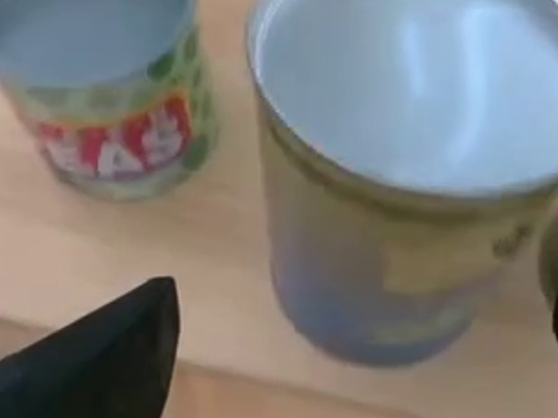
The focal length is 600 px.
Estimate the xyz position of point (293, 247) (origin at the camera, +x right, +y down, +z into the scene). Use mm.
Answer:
(4, 9, 139)

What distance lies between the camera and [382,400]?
169 mm

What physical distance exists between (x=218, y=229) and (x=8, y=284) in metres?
0.065

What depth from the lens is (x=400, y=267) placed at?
0.393 ft

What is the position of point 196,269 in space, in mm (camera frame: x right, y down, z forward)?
(-25, 19, 190)

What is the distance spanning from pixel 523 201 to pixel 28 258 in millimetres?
152

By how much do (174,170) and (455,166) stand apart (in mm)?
118

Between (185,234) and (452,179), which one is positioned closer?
(452,179)

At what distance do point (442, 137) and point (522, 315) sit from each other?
0.102 m

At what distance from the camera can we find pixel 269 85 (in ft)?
0.350

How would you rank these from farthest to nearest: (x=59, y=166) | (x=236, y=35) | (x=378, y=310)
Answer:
(x=236, y=35)
(x=59, y=166)
(x=378, y=310)

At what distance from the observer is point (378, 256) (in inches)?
4.66

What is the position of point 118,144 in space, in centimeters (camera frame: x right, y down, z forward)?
(-4.6, -1.9, 17.5)

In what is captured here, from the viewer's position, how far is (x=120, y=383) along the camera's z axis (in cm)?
8.3

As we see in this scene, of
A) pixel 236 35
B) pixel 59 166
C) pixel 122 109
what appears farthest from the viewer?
pixel 236 35

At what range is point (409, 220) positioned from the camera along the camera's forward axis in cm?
10.5

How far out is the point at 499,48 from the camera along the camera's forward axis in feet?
0.360

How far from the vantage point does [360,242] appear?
0.381ft

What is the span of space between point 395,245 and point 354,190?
17mm

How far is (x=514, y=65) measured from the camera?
0.108 m

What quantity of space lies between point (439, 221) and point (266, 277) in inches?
3.60

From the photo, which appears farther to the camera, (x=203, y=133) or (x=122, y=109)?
(x=203, y=133)

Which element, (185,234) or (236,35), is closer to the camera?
(185,234)
